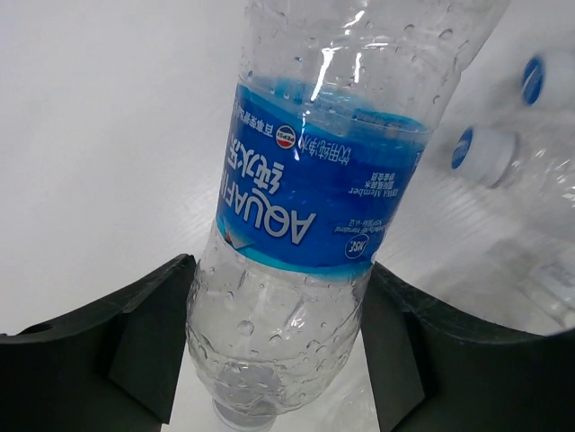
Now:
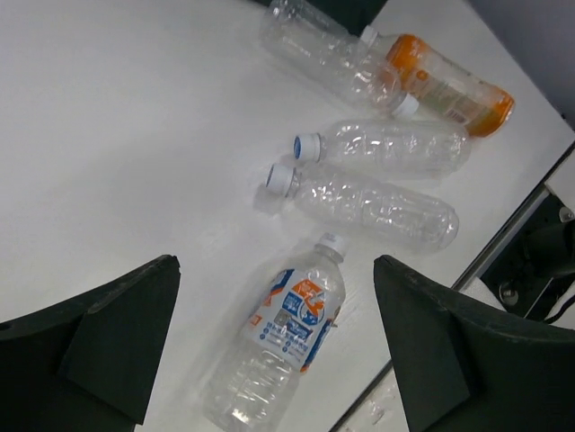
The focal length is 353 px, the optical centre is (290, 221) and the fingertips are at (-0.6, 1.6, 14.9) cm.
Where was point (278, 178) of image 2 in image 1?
[482, 157]
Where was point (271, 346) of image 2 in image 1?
out of view
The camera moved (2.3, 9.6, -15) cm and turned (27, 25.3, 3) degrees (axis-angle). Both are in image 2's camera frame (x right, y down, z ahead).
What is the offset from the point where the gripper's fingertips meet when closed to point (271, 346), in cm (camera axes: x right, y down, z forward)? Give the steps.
In image 1: out of view, so can't triangulate
Estimated depth ≈ 28.5 cm
Right of the camera = (x − centre x) × depth ÷ focal length = (271 − 290) × 28.5 ÷ 353 = -1.5 cm
Down from the camera = (y − centre y) × depth ÷ focal length = (346 − 221) × 28.5 ÷ 353 = 10.1 cm
Offset = (right, down, depth) − fingertips = (-1.5, 10.1, 28.5) − (-0.6, 1.6, 14.9) = (-0.9, 8.5, 13.6) cm
If I closed now, would that point be between the fingertips? no
